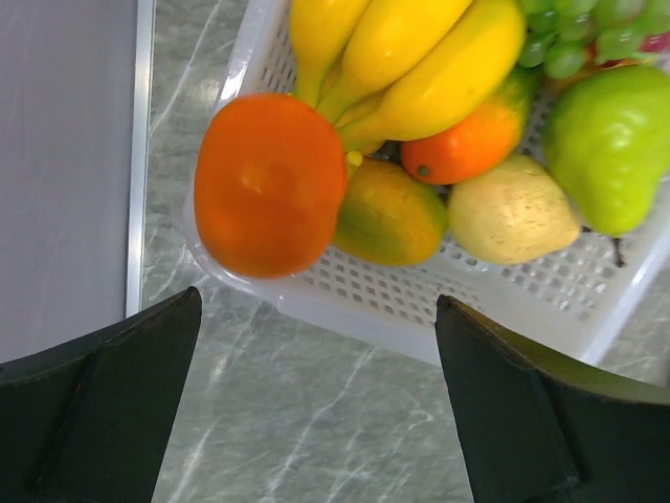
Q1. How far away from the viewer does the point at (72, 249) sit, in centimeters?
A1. I'd say 23.6 cm.

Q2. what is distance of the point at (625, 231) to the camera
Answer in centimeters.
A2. 23.3 cm or so.

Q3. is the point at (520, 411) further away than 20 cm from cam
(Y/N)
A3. N

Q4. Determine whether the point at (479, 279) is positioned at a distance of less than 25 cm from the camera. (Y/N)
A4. N

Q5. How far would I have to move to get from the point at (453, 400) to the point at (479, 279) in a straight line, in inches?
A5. About 8.6 in.

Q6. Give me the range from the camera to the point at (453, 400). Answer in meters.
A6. Approximately 0.129 m.

